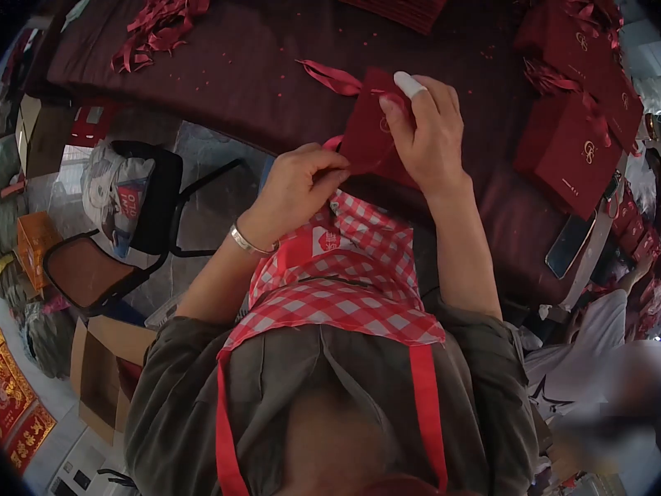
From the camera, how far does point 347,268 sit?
40.1 cm

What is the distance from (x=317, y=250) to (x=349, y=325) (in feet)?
0.90

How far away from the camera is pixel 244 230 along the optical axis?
25.8 cm

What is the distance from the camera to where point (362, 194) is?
1.331ft

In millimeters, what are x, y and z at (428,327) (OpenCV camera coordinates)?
(90, 73, 214)

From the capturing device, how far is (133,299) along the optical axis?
1369mm

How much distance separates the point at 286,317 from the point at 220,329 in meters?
0.11

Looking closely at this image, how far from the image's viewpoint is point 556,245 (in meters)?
0.31

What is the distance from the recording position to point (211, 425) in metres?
0.14

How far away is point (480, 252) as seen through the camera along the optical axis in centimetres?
26.3

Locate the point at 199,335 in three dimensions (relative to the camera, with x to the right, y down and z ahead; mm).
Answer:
(-145, 96, 242)

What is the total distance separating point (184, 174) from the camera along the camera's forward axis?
1.12m

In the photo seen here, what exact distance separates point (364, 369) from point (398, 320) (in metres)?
0.06

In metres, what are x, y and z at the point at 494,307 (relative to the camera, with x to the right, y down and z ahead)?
(0.213, 0.077, 0.274)

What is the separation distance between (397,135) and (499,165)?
0.19 meters

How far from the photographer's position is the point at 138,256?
4.049 ft

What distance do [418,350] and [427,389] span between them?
1.39 inches
